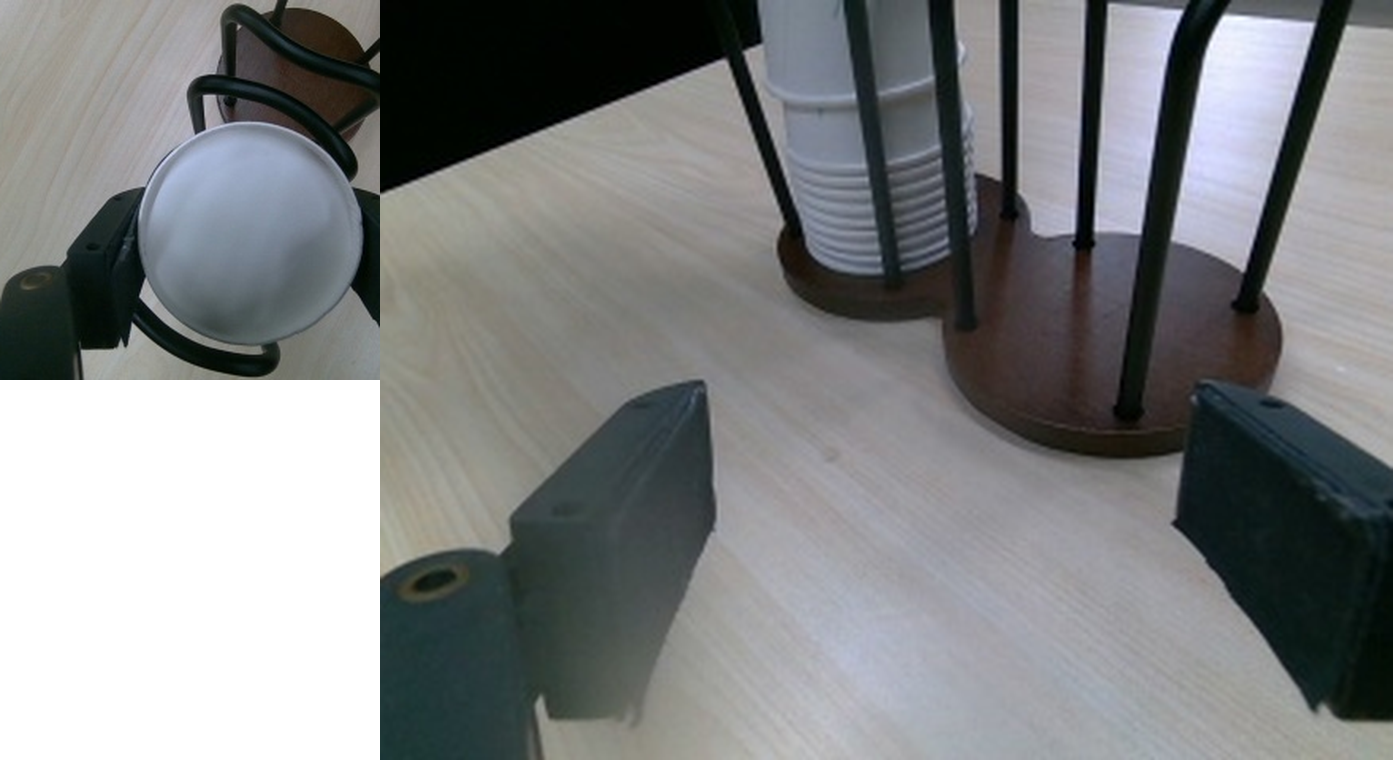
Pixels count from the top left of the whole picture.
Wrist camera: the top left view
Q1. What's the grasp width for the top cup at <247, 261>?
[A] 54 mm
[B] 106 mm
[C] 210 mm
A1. [A]

